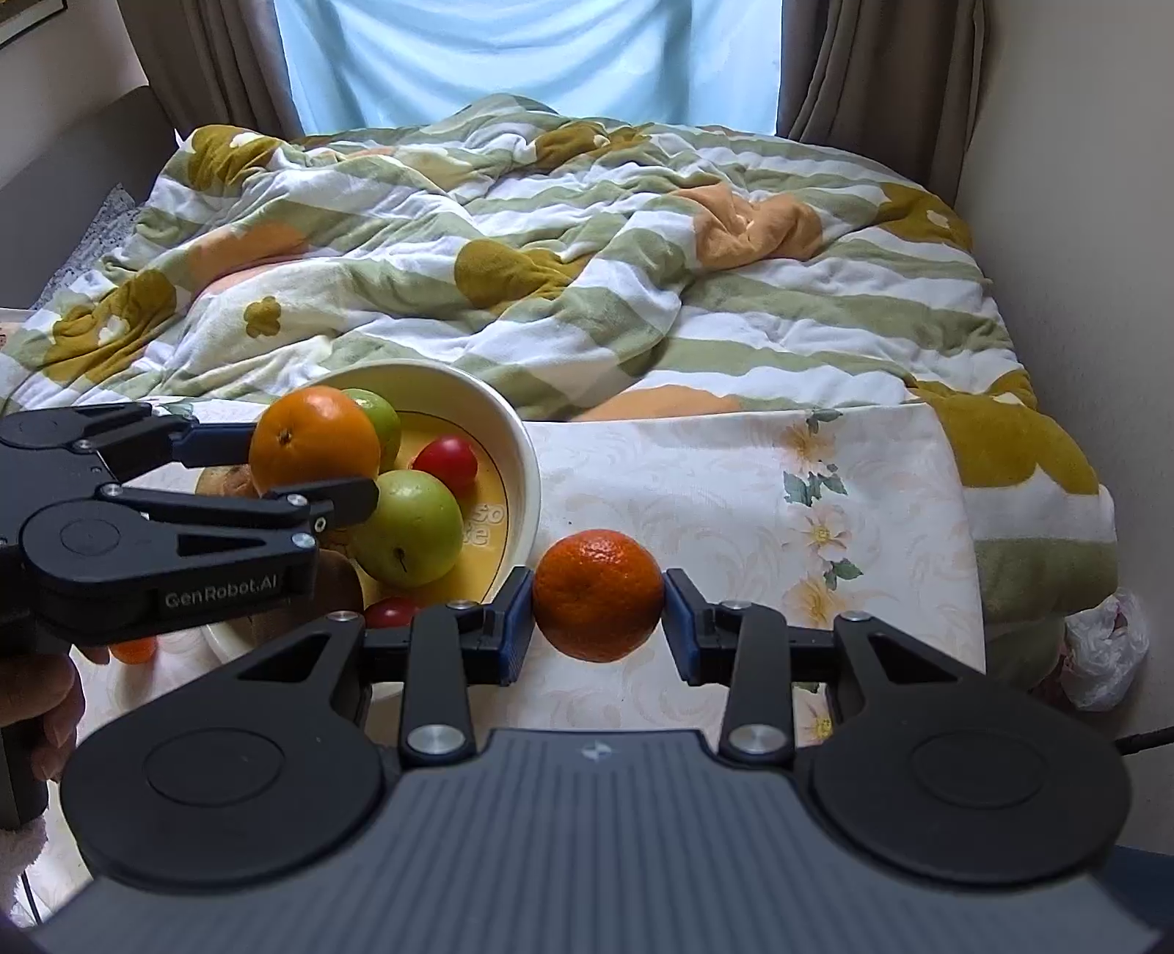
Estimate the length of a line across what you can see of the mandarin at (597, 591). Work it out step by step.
True span ≈ 3.2 cm
Endpoints: (594, 529), (602, 662)
Span in pixels = √((602 − 594)² + (662 − 529)²) = 133 px
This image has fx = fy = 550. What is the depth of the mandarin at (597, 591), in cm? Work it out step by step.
Distance from the camera = focal length × true span ÷ span in pixels = 550 × 3.2 ÷ 133 = 13.2 cm
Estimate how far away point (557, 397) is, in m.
0.52
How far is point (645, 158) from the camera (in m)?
0.85
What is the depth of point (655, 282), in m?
0.63
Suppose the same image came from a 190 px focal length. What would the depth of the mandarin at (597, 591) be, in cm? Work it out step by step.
Distance from the camera = focal length × true span ÷ span in pixels = 190 × 3.2 ÷ 133 = 4.6 cm
